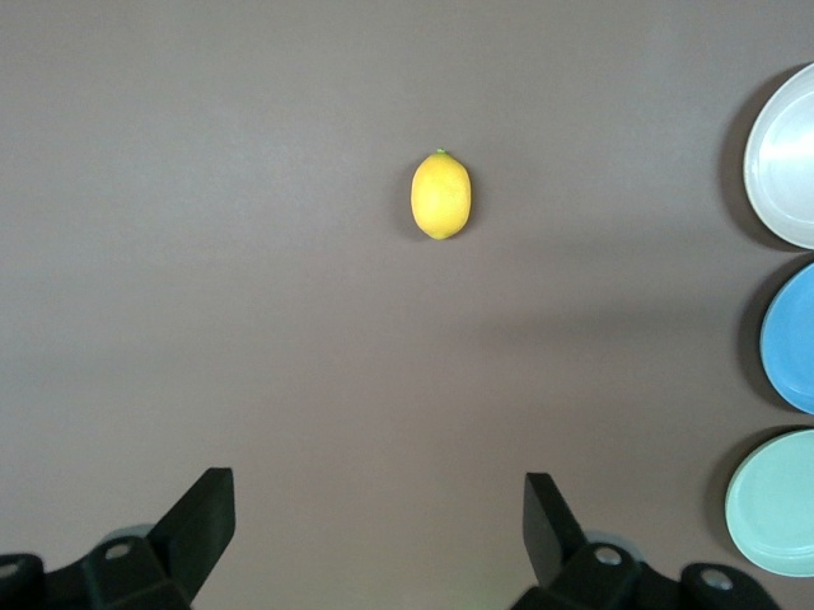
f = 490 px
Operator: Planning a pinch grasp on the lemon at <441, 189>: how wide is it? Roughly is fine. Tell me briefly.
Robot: 0.06 metres, roughly.
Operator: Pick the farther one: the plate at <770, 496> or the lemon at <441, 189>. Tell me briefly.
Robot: The plate, I'd say.
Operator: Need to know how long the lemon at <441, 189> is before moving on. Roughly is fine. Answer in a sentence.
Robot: I'd say 0.09 metres.
